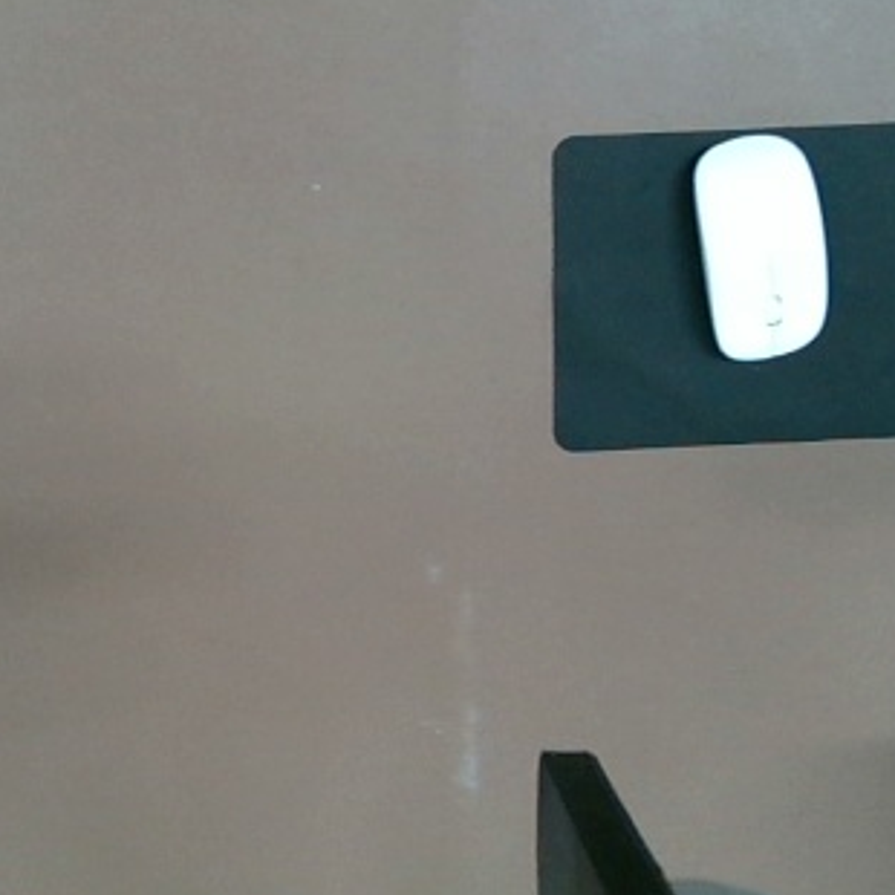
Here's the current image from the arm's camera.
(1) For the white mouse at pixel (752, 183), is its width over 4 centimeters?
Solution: Yes
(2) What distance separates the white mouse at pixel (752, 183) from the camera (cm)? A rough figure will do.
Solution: About 55 centimeters
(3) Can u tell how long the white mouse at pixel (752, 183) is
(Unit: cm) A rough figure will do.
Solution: About 11 centimeters
